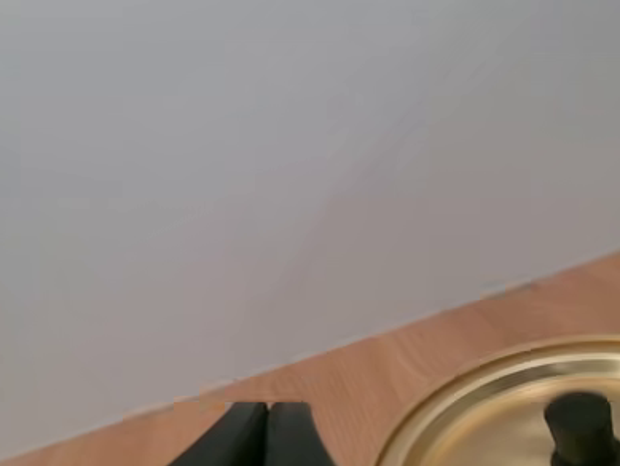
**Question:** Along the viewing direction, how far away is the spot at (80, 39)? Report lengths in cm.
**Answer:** Around 43.1 cm.

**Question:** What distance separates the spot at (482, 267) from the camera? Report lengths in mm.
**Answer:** Around 509 mm.

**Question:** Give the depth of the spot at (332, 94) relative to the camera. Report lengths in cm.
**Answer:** Around 45.9 cm.

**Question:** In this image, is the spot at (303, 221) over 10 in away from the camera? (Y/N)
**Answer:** Y.

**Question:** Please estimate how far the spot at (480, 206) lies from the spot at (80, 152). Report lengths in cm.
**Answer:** Around 30.5 cm.

